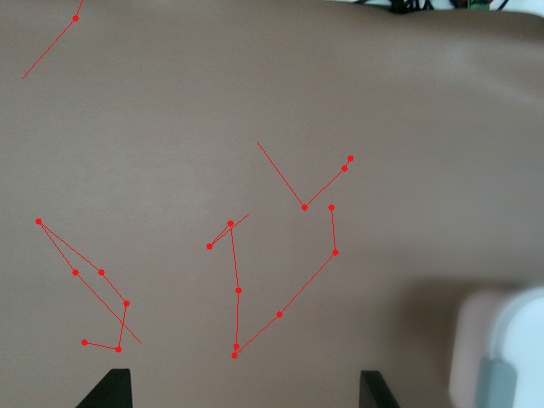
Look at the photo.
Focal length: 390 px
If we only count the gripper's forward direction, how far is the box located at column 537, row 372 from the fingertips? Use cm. 26.0
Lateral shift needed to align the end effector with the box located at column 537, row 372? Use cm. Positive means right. 31.1
